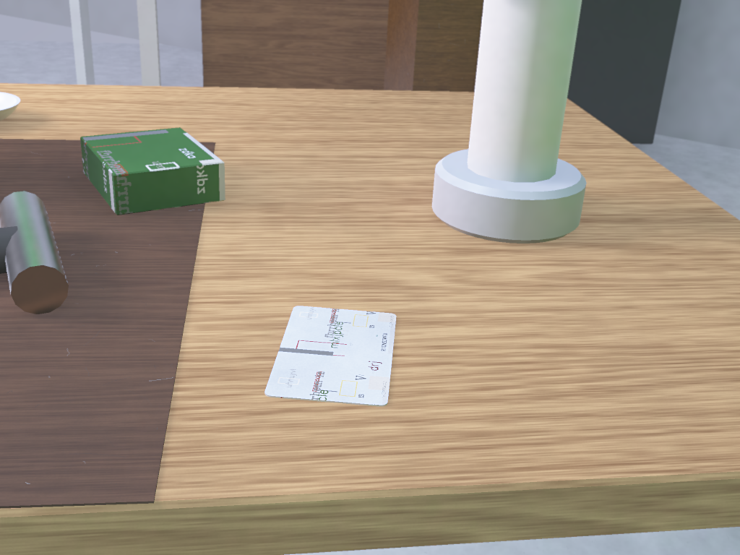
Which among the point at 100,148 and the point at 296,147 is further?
the point at 296,147

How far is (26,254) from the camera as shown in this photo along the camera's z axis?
427mm

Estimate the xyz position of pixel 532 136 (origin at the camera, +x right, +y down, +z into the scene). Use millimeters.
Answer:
(102, -88, 532)

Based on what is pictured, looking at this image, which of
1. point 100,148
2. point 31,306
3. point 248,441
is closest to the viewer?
point 248,441

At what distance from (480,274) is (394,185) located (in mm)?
157

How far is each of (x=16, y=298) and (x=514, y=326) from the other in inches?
9.82

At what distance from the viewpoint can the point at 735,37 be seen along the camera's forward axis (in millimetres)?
3346

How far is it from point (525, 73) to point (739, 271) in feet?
0.586

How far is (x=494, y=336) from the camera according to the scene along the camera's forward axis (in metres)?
0.431

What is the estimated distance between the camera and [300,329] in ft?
1.397

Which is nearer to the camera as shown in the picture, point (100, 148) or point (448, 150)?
point (100, 148)

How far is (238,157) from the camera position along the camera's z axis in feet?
2.207

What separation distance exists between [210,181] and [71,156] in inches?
5.86

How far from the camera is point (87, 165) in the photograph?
60.2 centimetres

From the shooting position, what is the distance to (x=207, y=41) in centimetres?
370.2

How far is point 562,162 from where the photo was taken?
1.924 feet

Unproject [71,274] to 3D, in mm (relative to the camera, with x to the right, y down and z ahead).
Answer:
(-164, -1, 467)
